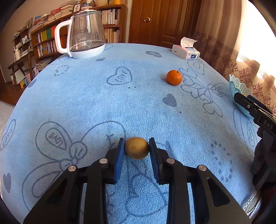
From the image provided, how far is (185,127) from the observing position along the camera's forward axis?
16.2 centimetres

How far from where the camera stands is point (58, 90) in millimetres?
184

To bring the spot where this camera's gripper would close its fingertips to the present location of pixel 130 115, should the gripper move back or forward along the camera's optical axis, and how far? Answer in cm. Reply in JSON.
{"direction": "forward", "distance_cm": 3.6}

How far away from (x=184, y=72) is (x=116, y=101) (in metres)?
0.241

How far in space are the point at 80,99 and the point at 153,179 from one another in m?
0.177

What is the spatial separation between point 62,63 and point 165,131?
0.383m

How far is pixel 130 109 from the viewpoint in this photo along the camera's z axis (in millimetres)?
175

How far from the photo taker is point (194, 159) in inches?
4.90

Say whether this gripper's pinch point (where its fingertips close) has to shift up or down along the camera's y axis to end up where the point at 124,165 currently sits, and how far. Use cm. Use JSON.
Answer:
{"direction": "down", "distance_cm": 2.6}

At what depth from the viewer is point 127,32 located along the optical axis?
106.2 cm

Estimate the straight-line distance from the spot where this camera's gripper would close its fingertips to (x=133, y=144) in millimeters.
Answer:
20

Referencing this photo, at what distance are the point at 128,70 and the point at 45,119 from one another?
22.2 centimetres

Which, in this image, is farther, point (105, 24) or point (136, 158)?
point (105, 24)

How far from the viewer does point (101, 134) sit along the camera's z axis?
0.139 meters

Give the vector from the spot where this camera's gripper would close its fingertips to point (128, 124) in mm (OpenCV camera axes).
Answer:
(-12, -19, 25)

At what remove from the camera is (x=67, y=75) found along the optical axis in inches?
8.70

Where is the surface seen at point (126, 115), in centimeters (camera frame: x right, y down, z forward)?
(-1.7, 0.3, 16.6)

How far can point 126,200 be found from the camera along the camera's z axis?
8.5 cm

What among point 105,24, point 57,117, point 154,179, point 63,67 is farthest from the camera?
point 105,24

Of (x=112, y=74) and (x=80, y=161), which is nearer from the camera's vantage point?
(x=80, y=161)

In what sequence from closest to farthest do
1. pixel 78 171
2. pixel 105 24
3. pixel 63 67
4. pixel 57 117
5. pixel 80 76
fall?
pixel 78 171 → pixel 57 117 → pixel 80 76 → pixel 63 67 → pixel 105 24

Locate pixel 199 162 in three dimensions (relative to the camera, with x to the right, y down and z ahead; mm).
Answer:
(88, 70, 120)

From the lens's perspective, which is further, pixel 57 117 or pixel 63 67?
pixel 63 67

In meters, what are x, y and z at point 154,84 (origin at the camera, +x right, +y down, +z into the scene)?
(0.040, -0.067, 0.233)

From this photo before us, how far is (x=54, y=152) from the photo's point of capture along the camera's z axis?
4.14 inches

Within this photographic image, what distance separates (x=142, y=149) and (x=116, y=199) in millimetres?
64
